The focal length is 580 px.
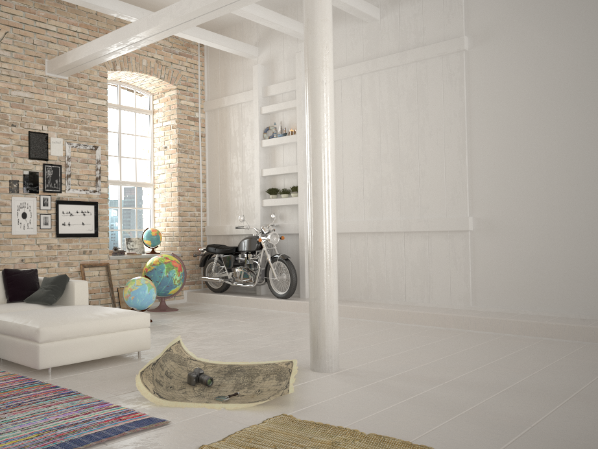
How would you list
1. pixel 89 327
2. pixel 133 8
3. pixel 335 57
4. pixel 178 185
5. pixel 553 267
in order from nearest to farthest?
pixel 89 327
pixel 553 267
pixel 133 8
pixel 335 57
pixel 178 185

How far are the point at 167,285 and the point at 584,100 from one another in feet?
18.9

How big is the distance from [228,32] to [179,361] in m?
6.94

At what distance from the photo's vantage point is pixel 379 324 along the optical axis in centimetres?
743

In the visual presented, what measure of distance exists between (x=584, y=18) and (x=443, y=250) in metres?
2.99

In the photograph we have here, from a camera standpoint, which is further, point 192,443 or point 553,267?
point 553,267

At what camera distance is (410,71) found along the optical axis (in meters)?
8.02

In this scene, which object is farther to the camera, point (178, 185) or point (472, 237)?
point (178, 185)

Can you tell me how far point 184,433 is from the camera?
10.6ft

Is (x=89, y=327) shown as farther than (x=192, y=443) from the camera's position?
Yes

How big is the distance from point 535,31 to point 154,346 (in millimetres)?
5586

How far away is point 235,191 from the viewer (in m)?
9.90

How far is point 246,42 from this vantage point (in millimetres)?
9768

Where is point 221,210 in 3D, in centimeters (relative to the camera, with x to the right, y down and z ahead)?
(-136, -25, 1011)

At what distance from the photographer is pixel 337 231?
28.2 ft

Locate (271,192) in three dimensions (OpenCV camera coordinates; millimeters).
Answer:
(-443, -513, 9280)

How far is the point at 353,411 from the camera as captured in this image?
377cm

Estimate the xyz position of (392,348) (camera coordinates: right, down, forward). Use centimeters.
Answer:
(90, 121, 590)

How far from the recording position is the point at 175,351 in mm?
4810

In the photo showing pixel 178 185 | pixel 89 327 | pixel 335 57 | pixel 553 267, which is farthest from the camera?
pixel 178 185

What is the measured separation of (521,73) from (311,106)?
11.5 ft

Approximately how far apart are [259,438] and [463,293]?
4956mm

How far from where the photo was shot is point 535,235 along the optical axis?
23.4 feet
